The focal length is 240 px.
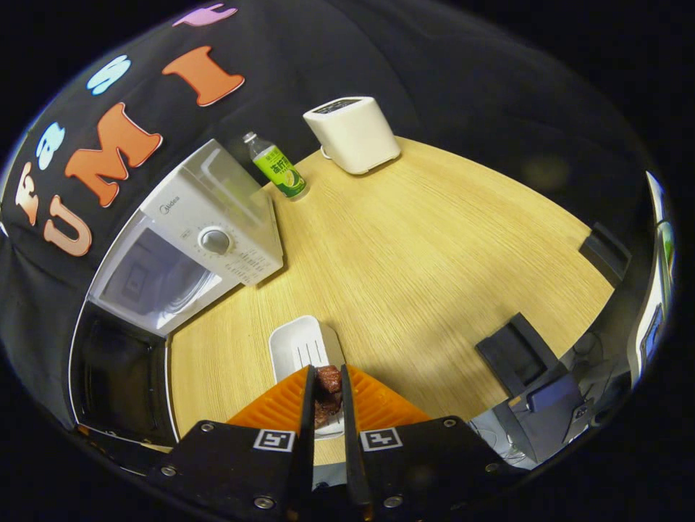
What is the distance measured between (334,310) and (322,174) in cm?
43.0

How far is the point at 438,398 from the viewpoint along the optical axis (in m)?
0.170

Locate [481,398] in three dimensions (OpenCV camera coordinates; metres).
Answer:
(0.127, 0.139, 0.150)

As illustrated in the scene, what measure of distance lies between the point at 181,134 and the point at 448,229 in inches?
32.01

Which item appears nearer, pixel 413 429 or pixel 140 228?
pixel 413 429

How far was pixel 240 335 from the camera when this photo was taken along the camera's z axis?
33.3cm

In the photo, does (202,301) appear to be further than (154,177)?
No

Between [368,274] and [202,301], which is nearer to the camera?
[368,274]

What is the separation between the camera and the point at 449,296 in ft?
0.783

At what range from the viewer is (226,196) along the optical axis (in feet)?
0.932

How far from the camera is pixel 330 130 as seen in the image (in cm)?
37.0

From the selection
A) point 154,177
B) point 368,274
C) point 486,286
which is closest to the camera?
point 486,286

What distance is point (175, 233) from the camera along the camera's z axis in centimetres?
24.0

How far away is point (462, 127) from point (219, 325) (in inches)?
36.80

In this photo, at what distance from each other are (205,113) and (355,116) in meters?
0.529

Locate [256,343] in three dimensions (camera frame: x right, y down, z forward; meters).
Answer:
(-0.134, 0.140, 0.309)

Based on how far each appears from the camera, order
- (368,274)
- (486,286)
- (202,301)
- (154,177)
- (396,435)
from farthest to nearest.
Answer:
(154,177) > (202,301) > (368,274) > (486,286) > (396,435)

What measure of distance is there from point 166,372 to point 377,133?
2.424ft

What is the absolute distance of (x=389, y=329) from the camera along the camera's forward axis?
245 mm

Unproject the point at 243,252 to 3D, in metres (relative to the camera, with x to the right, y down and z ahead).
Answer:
(-0.148, -0.014, 0.308)

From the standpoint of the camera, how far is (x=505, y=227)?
0.254m

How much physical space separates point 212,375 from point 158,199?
1.074 ft

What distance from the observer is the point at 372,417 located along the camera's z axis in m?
0.083
